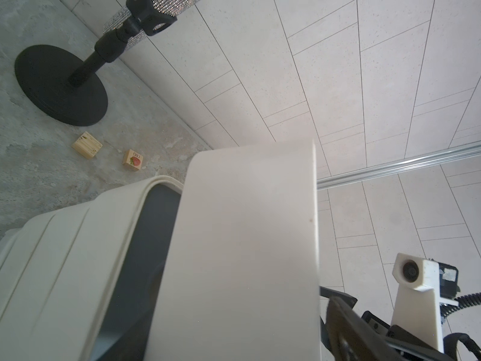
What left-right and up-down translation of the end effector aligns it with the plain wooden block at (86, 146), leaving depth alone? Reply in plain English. Translate 263 millimetres left and 1 millimetre up.
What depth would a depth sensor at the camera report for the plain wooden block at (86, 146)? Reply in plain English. 322 millimetres or so.
